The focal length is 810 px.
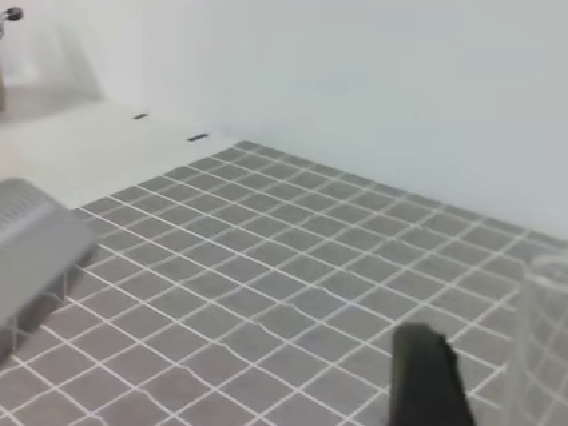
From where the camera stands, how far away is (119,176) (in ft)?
3.220

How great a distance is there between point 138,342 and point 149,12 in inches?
24.18

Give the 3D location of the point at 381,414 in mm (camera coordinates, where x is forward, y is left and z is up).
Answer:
(558, -67, -138)

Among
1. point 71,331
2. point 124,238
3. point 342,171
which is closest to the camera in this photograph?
point 71,331

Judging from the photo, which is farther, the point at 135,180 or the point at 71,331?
the point at 135,180

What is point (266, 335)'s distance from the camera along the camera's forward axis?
25.57 inches

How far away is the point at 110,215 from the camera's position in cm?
86.8

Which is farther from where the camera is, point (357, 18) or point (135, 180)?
point (135, 180)

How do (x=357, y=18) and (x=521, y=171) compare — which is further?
(x=357, y=18)

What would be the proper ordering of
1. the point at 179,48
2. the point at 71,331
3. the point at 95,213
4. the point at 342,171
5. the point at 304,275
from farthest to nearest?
the point at 179,48 > the point at 342,171 > the point at 95,213 > the point at 304,275 > the point at 71,331

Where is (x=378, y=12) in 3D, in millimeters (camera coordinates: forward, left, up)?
(835, -97, 205)

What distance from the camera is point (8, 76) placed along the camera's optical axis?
1.433m

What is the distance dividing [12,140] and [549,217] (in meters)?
0.728

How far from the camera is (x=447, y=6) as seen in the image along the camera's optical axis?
30.53 inches

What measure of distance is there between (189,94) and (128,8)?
0.157 meters

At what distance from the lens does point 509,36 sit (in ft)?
2.430

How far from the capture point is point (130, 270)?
75.6 centimetres

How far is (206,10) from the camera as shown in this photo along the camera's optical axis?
1031 millimetres

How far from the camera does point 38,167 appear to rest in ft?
3.377

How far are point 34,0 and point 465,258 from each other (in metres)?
0.914

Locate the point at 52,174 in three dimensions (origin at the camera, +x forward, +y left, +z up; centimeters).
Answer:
(100.1, 28.5, 4.8)

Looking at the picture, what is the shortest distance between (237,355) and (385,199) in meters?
0.314

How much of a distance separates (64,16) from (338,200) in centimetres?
65.3
